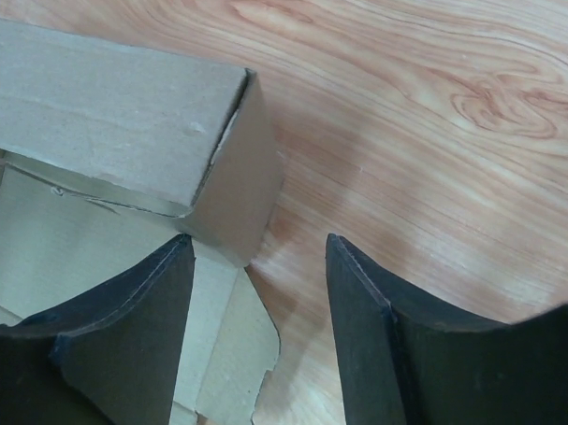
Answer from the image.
Question: Relative to the gripper, is the paper box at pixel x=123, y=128 on the left? Return a boolean.
Answer: True

Question: Tell me whether the jaws would still fall short of the paper box once pushed 3 cm along their axis. Return a boolean.
Answer: False

